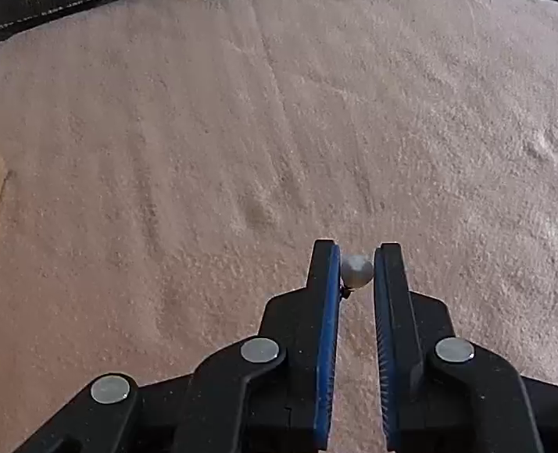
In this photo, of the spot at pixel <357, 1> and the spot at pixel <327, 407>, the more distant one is the spot at pixel <357, 1>.
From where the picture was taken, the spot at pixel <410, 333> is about 9 centimeters away.
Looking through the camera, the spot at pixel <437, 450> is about 7 centimeters away.
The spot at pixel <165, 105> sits 31 centimeters from the camera.
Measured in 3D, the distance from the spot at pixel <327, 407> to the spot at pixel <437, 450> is 2 centimeters.
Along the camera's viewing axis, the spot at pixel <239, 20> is 36 centimeters out.
